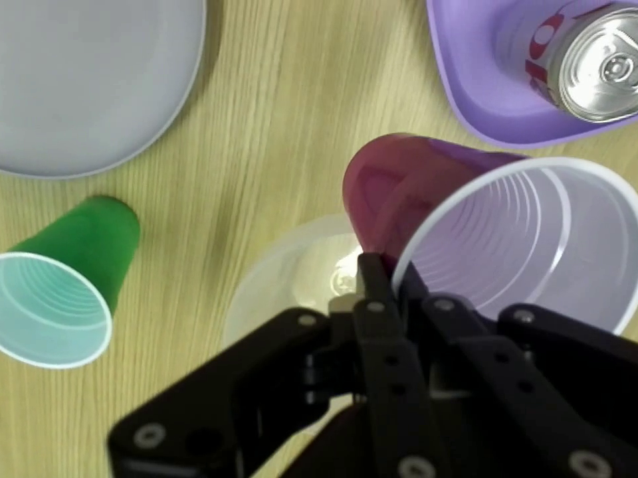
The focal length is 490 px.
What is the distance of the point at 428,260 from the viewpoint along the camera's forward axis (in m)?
0.241

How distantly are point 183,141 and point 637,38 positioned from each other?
0.936 ft

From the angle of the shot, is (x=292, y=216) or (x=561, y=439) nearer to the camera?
(x=561, y=439)

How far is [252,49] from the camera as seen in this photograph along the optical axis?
338 mm

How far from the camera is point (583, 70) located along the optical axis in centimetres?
24.2

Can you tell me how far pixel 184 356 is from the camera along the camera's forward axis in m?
0.472

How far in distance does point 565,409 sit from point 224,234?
0.347m

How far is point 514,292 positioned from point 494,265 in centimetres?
1.6

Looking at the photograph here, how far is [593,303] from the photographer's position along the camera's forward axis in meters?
0.178

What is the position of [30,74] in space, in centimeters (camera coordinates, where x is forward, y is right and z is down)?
(33.9, -20.6, -11.8)

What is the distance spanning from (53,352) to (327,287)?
0.218 meters

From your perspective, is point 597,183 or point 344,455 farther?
point 597,183

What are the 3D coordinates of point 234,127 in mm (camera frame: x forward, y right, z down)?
(365, -64, -84)

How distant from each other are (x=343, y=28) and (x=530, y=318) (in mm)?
268

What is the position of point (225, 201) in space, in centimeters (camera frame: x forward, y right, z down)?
(39.5, -7.7, -3.1)

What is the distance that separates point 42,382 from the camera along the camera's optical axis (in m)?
0.490

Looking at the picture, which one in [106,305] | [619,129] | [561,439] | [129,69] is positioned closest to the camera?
[561,439]

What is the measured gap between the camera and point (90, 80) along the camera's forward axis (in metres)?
0.342

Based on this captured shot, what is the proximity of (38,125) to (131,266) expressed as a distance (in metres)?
0.136

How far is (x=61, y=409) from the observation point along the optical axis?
508mm

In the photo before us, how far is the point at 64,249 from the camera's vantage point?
0.301 metres

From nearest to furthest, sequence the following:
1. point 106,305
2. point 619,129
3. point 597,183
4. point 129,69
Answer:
point 597,183, point 106,305, point 129,69, point 619,129

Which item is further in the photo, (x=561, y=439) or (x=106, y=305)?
(x=106, y=305)
